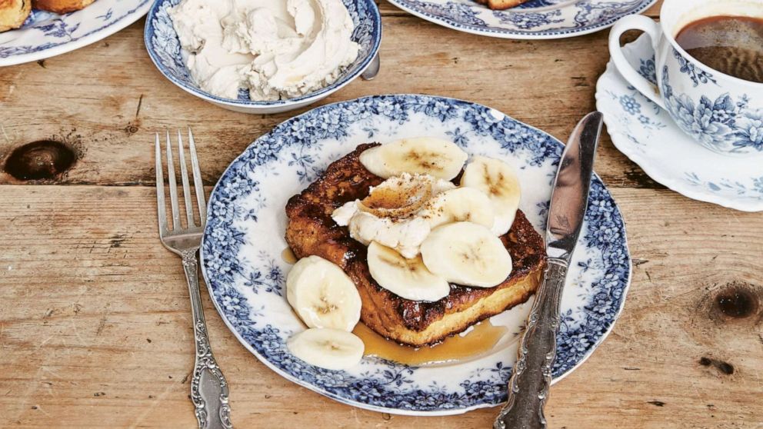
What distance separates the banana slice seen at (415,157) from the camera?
approximately 58 centimeters
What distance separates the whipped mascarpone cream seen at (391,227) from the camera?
approximately 53 centimeters
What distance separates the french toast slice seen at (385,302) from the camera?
approximately 52 centimeters
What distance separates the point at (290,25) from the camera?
approximately 68 centimeters
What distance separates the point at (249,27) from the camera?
approximately 66 centimeters
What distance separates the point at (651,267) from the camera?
approximately 58 centimeters
